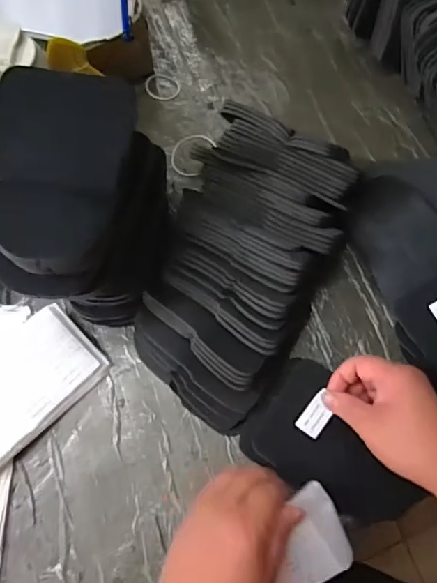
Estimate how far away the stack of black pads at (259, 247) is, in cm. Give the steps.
Opposite edges: (308, 138), (190, 413)
Physical size ~ 30.6 cm
Apparent size = sqrt((308 - 190)**2 + (413 - 138)**2) = 299 px
Focal length ~ 480 px
Distance from the camera = focal length * physical size / apparent size = 480 * 30.6 / 299 = 49.1 cm
